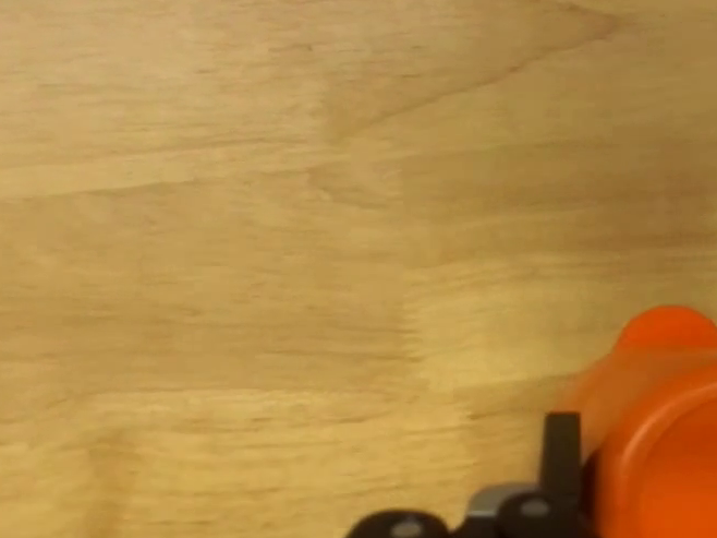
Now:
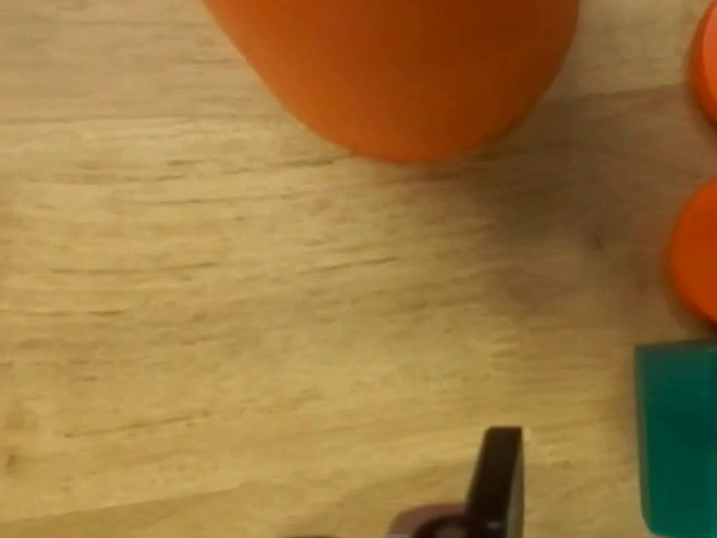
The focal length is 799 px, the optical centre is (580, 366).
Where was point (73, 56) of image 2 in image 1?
[188, 346]
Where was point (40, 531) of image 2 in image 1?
out of view
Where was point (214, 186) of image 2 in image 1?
[281, 435]
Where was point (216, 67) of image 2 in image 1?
[287, 355]
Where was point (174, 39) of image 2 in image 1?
[259, 336]
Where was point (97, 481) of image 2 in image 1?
out of view
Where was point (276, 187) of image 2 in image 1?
[325, 436]
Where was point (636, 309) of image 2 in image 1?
hidden
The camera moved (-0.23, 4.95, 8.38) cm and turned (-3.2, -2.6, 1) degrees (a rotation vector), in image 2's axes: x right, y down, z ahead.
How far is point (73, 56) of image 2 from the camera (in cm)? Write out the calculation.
Match in image 1: (188, 346)
Lens distortion: small
With the camera's turn undone = (188, 346) rotated by (3.2, 2.6, -1) degrees = (230, 309)
Parallax in y = 309 − 56 = 253 px
Pixels from centre = 309 − 366 = -57 px
Depth = (focal length × move down − pixels from centre × move ahead) ÷ parallax = (799 × 4.95 − (-57) × 8.38) ÷ 253 = (3955.05 − (-477.66)) ÷ 253 = 4432.71 ÷ 253 = 17.5 cm
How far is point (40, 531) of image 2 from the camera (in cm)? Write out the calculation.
Match in image 1: out of view, so can't triangulate
Depth ≈ 18.3 cm
